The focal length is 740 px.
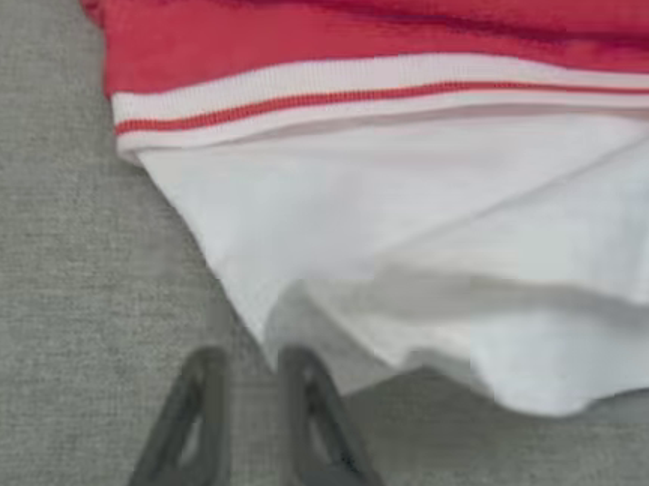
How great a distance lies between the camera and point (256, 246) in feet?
0.524

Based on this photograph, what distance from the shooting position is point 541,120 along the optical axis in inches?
7.08

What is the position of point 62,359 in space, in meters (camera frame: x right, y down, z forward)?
(-0.057, 0.025, 0.155)

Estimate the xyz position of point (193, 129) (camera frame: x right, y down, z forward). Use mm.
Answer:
(-31, -27, 178)

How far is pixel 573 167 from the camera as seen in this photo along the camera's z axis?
0.168 metres

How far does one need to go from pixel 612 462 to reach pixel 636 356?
22 mm

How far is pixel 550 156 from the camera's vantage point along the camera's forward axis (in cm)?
17.1

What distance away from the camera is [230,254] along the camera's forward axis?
0.528 ft

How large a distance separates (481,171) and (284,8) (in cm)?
7.0

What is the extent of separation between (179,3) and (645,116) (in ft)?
0.391

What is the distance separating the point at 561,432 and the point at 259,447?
63 mm

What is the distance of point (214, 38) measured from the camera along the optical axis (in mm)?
191

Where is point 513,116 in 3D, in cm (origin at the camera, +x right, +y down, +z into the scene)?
(4.4, -2.9, 18.0)

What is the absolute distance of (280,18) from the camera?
19.4cm

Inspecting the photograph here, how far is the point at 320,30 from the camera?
0.192 m

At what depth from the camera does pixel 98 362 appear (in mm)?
155

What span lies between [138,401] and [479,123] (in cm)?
10.0
